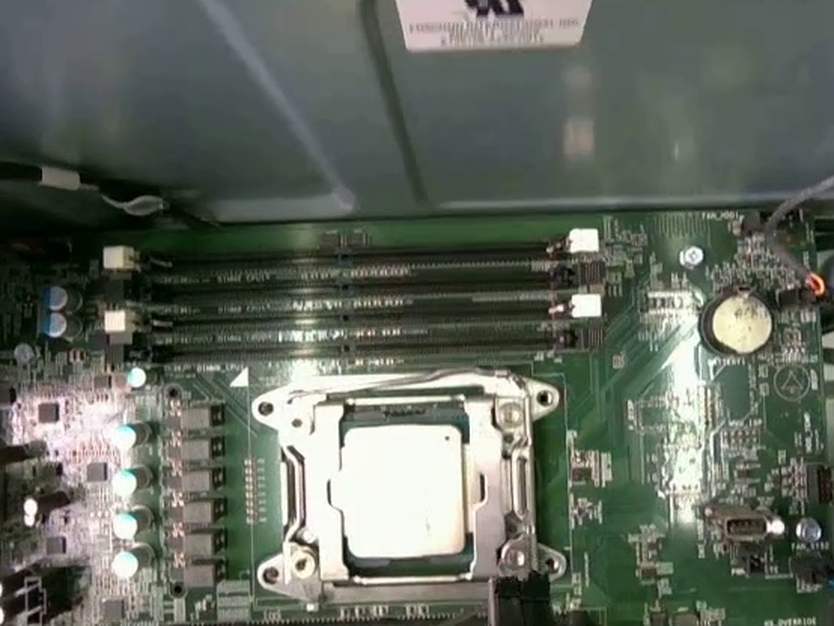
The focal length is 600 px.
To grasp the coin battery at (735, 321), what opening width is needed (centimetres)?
I'd estimate 2.4 cm.
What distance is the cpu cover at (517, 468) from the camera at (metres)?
It's 0.194 m away.
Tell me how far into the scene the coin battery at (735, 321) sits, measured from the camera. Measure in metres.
The camera is 0.197 m from the coin battery at (735, 321).
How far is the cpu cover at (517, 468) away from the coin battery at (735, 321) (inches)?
3.4 in
